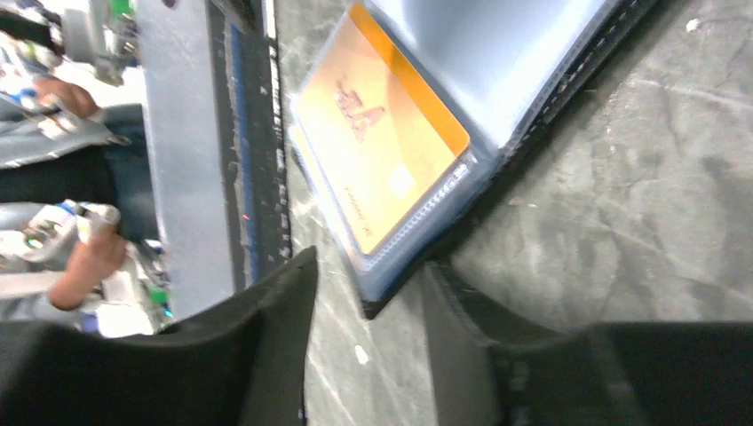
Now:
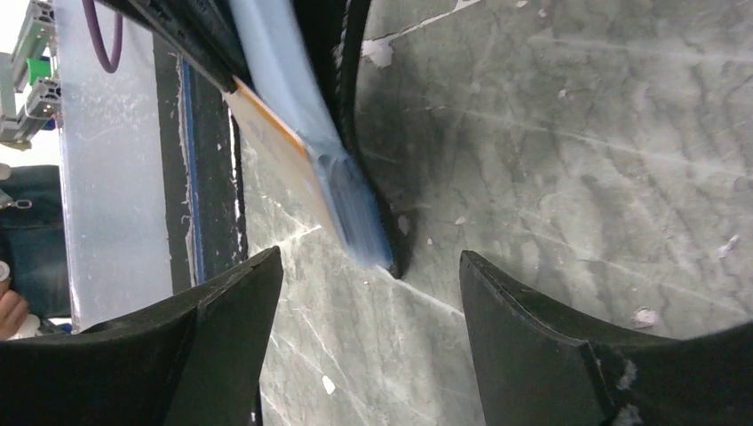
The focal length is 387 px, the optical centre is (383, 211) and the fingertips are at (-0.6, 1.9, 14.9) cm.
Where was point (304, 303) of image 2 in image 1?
[339, 267]
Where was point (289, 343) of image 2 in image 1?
[325, 305]
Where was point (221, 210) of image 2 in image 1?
[265, 159]
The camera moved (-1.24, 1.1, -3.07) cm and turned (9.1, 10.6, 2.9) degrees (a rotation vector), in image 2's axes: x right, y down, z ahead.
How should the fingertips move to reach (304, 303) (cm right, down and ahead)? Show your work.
Same point in image 1: (339, 267)
Lens distortion: small
Corrected for the turn = (339, 267) rotated by (-9.1, -10.6, -2.9) degrees = (266, 340)
Shift in x = 266 - 304 = -38 px
Pixels from centre = 266 - 383 = -117 px
Depth = (focal length * move right - pixels from centre * move ahead) / shift = (387 * (-1.24) - (-117) * (-3.07)) / (-38) = (-479.88 - 359.19) / (-38) = -839.07 / (-38) = 22.1 cm
Right of the camera = (x - centre x) * depth / focal length = (304 - 383) * 22.1 / 387 = -4.5 cm
Down from the camera = (y - centre y) * depth / focal length = (303 - 211) * 22.1 / 387 = 5.3 cm
From the fingertips = (right, down, depth) - fingertips = (-4.5, 5.3, 22.1) - (-0.6, 1.9, 14.9) = (-3.9, 3.4, 7.2) cm
Is that point where the fingertips would close? no
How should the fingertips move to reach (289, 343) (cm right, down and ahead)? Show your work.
Same point in image 1: (325, 305)
Lens distortion: small
Corrected for the turn = (325, 305) rotated by (-9.1, -10.6, -2.9) degrees = (250, 385)
Shift in y = 385 - 343 = 42 px
Pixels from centre = 385 - 211 = 174 px
Depth = (focal length * move down - pixels from centre * move ahead) / shift = (387 * 1.1 - 174 * (-3.07)) / 42 = (425.7 - (-534.18)) / 42 = 959.88 / 42 = 22.9 cm
Right of the camera = (x - centre x) * depth / focal length = (289 - 383) * 22.9 / 387 = -5.6 cm
Down from the camera = (y - centre y) * depth / focal length = (343 - 211) * 22.9 / 387 = 7.8 cm
From the fingertips = (right, down, depth) - fingertips = (-5.6, 7.8, 22.9) - (-0.6, 1.9, 14.9) = (-5.0, 5.9, 8.0) cm
Is that point where the fingertips would close? no
